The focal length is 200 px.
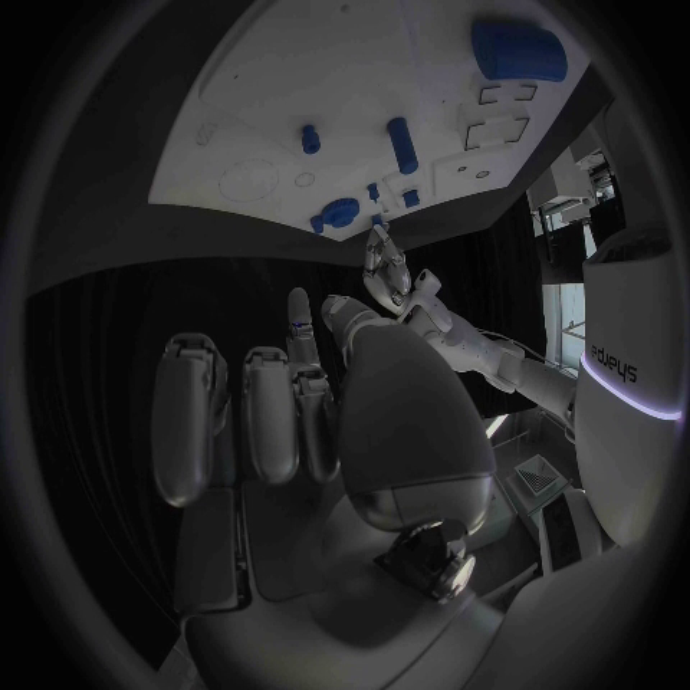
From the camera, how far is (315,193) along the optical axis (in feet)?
0.721

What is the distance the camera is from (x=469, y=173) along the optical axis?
203mm

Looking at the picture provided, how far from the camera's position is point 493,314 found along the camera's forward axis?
3.894 feet

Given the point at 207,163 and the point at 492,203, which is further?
the point at 492,203

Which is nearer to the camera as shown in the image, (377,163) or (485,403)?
(377,163)

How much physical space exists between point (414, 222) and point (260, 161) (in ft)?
1.322

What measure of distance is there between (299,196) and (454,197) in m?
0.298

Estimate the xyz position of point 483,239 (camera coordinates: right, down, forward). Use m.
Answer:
(1.098, -0.642, 1.161)

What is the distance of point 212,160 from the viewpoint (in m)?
0.110

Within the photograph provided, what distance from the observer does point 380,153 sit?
150 millimetres

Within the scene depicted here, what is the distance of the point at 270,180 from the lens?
0.551ft

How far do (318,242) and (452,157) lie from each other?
310 mm

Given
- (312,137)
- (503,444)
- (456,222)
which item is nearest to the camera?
(312,137)

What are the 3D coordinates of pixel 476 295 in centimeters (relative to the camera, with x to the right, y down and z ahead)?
(103.9, -29.6, 124.7)

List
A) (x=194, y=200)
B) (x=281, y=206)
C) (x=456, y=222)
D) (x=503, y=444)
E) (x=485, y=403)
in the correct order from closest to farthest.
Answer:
(x=194, y=200) < (x=281, y=206) < (x=456, y=222) < (x=485, y=403) < (x=503, y=444)

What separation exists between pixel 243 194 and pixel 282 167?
5.3 cm

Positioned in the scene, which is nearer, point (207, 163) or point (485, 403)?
point (207, 163)

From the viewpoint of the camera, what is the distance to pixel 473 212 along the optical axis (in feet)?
1.290

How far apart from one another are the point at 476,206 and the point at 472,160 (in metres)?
0.252

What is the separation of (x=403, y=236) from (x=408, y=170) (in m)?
0.473

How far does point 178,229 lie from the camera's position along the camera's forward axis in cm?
17.3

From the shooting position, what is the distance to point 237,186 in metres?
0.155

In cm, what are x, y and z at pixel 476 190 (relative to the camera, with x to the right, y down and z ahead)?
(25.2, -22.8, 26.3)
